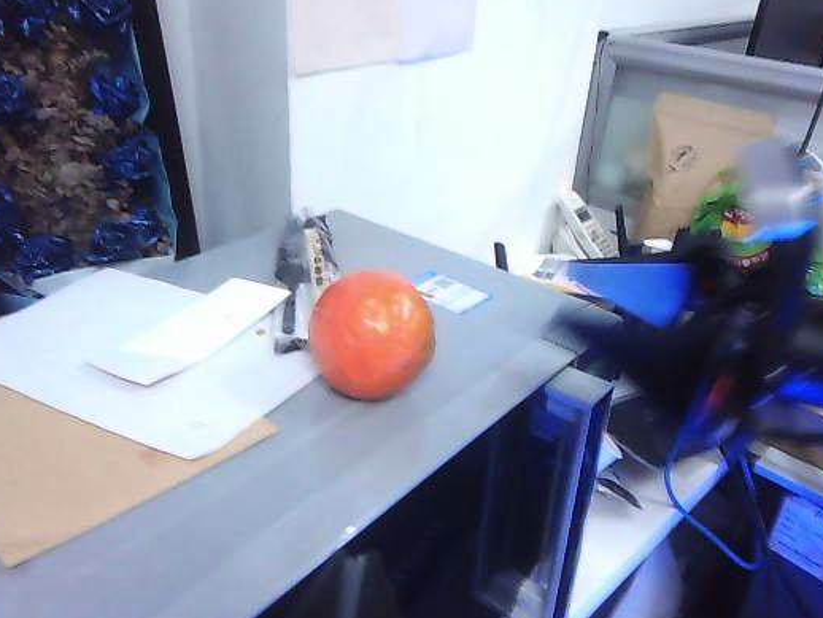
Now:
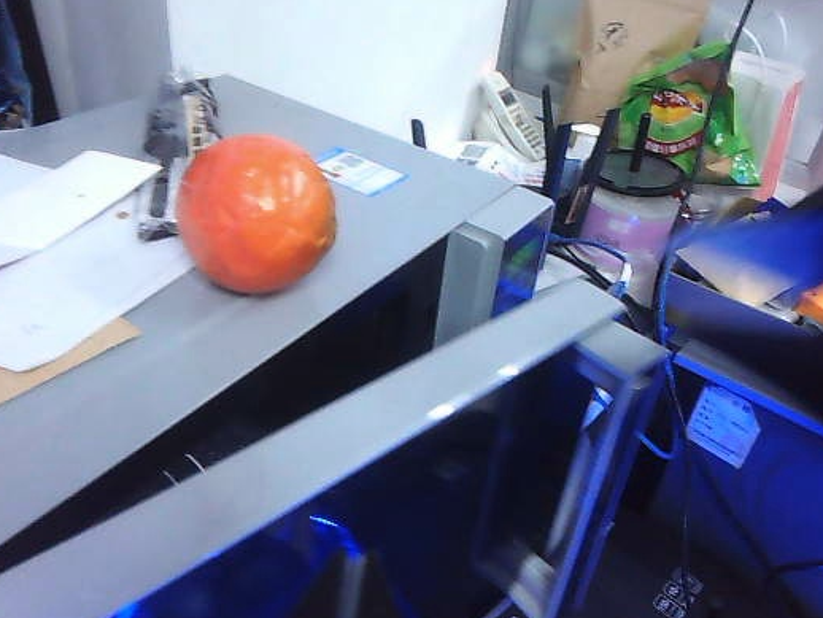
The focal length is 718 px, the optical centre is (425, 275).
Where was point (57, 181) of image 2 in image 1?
[209, 305]
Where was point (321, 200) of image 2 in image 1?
[423, 323]
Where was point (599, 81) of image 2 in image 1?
[671, 199]
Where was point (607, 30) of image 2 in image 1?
[678, 153]
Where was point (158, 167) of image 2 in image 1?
[287, 292]
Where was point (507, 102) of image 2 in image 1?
[583, 219]
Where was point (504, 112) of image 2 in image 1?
[580, 228]
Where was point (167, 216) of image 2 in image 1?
[296, 333]
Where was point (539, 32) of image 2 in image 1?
[612, 154]
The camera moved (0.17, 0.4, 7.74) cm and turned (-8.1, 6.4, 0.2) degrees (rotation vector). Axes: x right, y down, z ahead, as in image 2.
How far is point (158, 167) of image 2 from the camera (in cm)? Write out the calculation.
In image 1: (287, 292)
Lens distortion: small
With the camera's turn undone = (287, 292) rotated by (8.1, -6.4, -0.2) degrees = (200, 190)
Shift in x = 200 - 158 = 42 px
Pixels from centre = 200 - 425 = -225 px
Depth = (focal length * move right - pixels from centre * move ahead) / shift = (718 * 0.17 - (-225) * 7.74) / 42 = (122.06 - (-1741.5)) / 42 = 1863.56 / 42 = 44.4 cm
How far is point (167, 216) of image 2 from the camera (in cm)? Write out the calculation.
In image 1: (296, 333)
Lens distortion: small
With the camera's turn undone = (296, 333) rotated by (8.1, -6.4, -0.2) degrees = (211, 232)
Shift in x = 211 - 167 = 44 px
Pixels from centre = 211 - 425 = -214 px
Depth = (focal length * move right - pixels from centre * move ahead) / shift = (718 * 0.17 - (-214) * 7.74) / 44 = (122.06 - (-1656.36)) / 44 = 1778.42 / 44 = 40.4 cm
